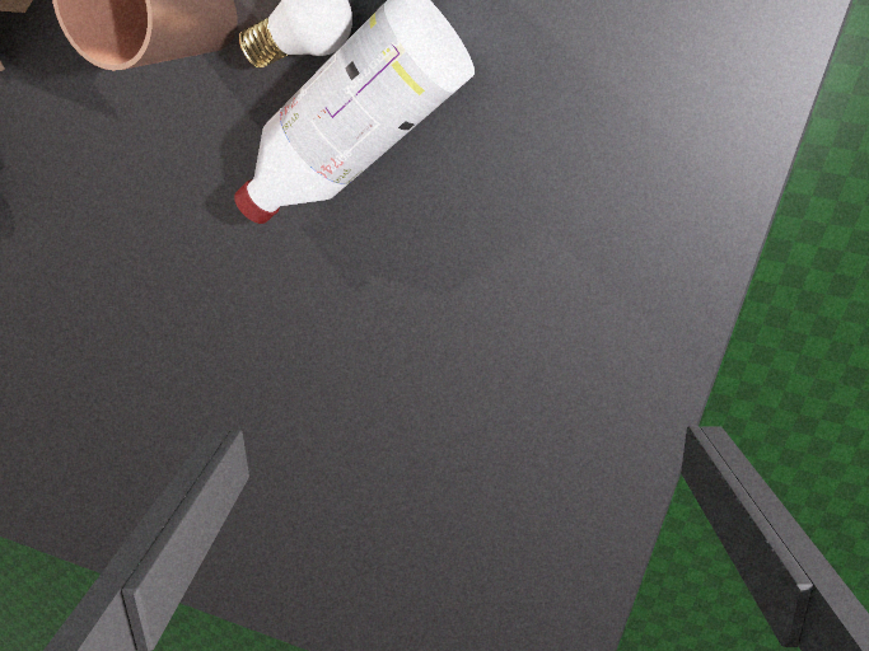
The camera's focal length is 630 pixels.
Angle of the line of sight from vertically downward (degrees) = 29
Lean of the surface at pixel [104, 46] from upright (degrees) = 6
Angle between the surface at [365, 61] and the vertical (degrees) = 74
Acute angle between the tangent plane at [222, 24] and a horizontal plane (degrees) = 84
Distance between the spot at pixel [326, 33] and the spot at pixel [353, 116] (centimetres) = 6
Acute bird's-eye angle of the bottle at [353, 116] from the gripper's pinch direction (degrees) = 37
